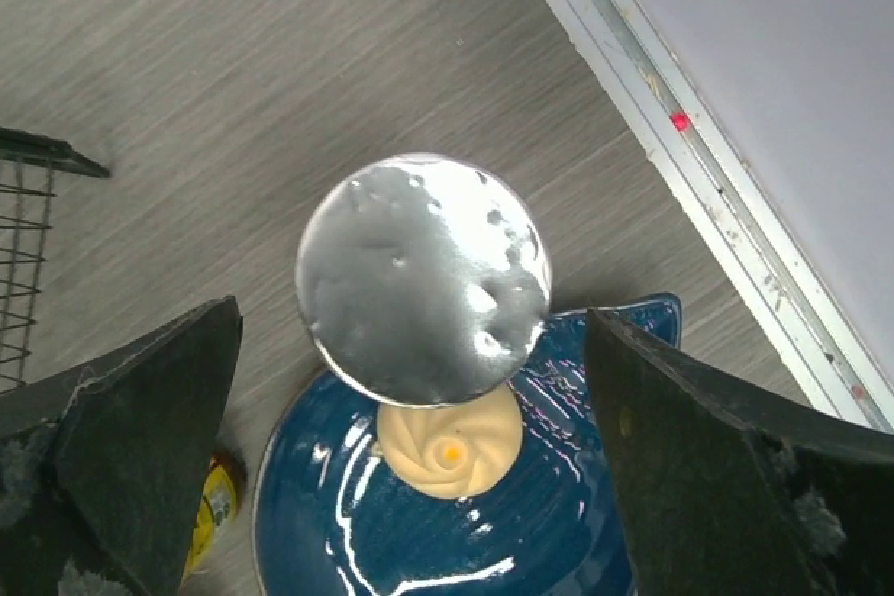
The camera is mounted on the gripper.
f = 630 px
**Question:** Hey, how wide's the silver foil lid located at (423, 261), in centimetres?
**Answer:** 5.4

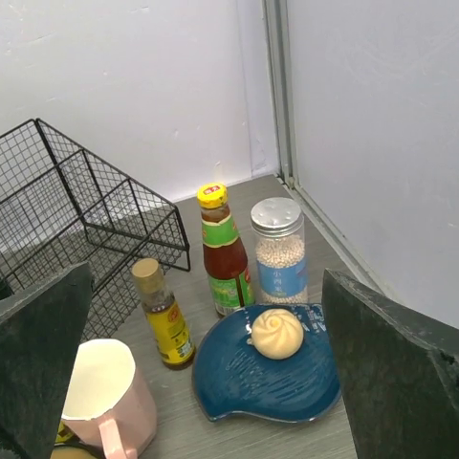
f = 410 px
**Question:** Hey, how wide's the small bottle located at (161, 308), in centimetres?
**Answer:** 3.5

